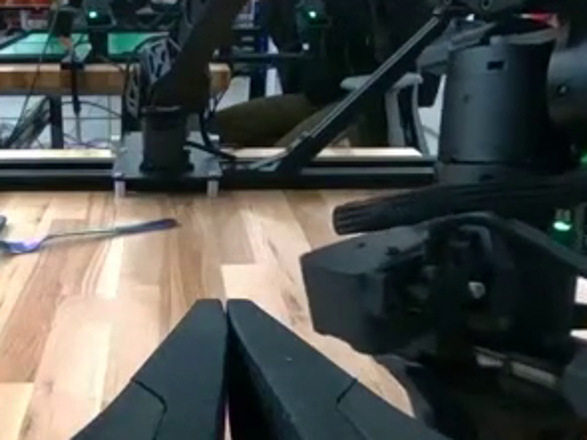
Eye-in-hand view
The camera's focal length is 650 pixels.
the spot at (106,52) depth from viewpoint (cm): 180.4
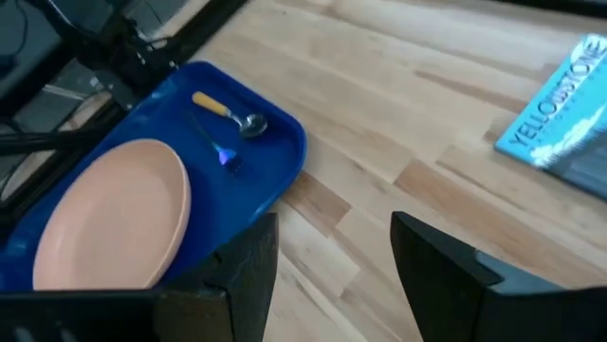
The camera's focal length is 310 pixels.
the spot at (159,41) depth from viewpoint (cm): 63.1
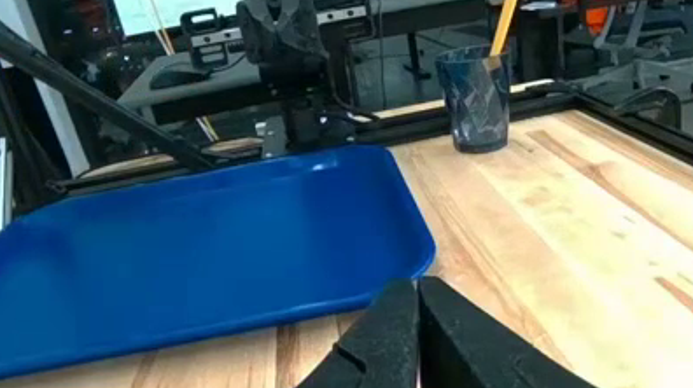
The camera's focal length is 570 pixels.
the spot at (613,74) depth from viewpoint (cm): 388.5
